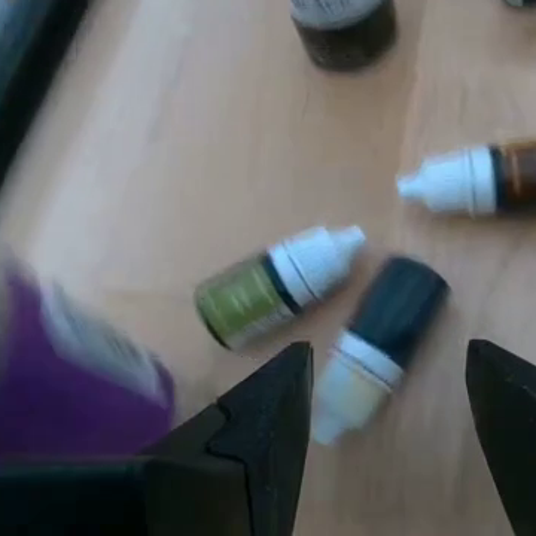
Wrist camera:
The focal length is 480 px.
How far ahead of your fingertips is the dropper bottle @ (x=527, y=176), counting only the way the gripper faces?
2.1 cm
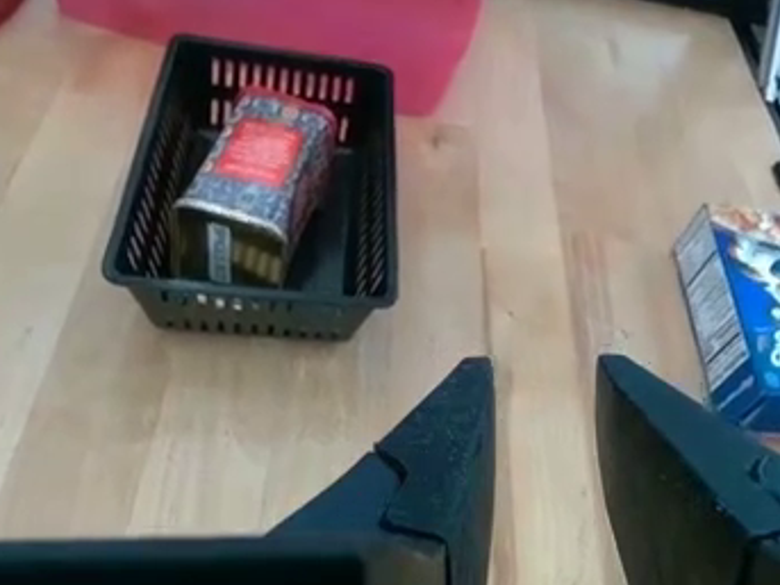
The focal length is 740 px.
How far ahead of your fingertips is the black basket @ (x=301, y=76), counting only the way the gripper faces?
28.4 cm
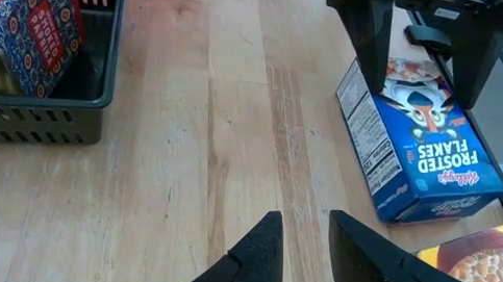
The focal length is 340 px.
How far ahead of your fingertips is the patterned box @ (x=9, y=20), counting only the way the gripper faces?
7.3 cm
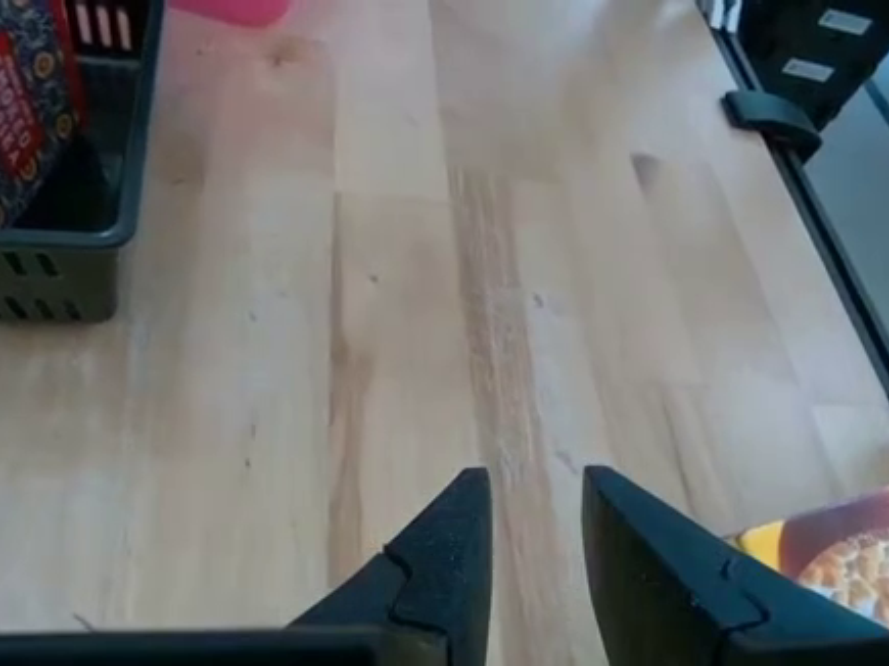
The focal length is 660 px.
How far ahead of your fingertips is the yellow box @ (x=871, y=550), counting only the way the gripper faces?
5.6 cm
